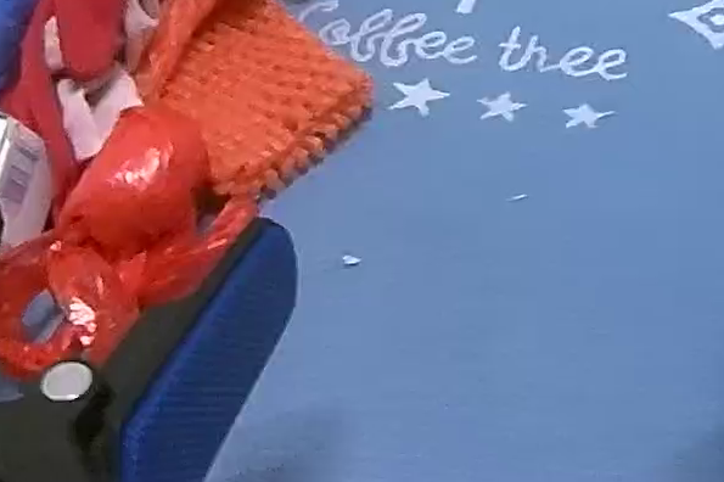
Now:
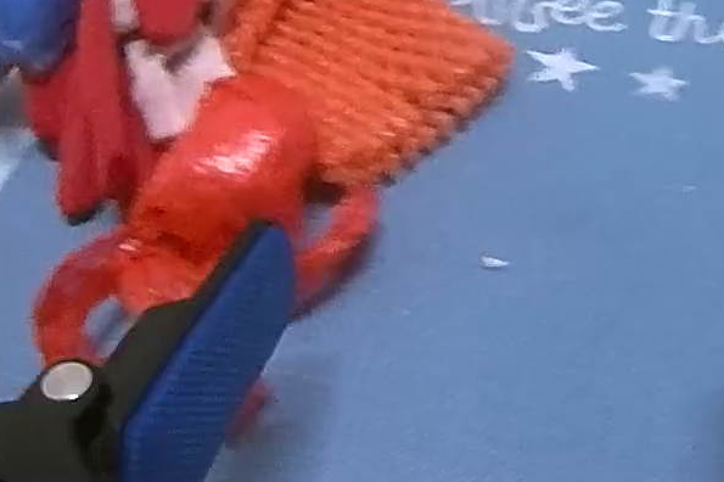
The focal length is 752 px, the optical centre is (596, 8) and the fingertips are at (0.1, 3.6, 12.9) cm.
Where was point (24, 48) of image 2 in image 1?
out of view
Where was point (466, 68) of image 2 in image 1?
[334, 98]
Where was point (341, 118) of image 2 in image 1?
[230, 142]
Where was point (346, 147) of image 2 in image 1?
[232, 165]
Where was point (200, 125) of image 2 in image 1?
[110, 146]
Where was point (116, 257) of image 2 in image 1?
[45, 256]
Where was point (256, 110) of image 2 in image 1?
[154, 132]
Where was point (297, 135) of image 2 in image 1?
[188, 153]
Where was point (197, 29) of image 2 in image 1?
[113, 68]
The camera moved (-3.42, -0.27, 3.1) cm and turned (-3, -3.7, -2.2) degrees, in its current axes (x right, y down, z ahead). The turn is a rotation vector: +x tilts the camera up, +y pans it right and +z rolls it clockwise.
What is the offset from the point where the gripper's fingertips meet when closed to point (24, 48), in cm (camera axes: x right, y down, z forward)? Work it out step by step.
Same point in image 1: out of view, so can't triangulate
Depth by eye ≈ 18.4 cm
Right of the camera ≈ -17.8 cm
Down from the camera ≈ 1.2 cm
Offset = (right, down, depth) − fingertips = (-17.8, 1.2, 18.4) − (0.1, 3.6, 12.9) = (-17.9, -2.4, 5.5) cm
Between the fingers? no
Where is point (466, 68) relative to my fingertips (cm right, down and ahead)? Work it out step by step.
Same point in image 1: (334, 98)
Lens distortion: too large to triangulate
Depth by eye ≈ 20.2 cm
Right of the camera = (x − centre x) × depth / focal length = (466 − 596) × 20.2 / 752 = -3.5 cm
Down from the camera = (y − centre y) × depth / focal length = (68 − 8) × 20.2 / 752 = 1.6 cm
Offset = (right, down, depth) − fingertips = (-3.5, 1.6, 20.2) − (0.1, 3.6, 12.9) = (-3.6, -2.0, 7.3) cm
Between the fingers? no
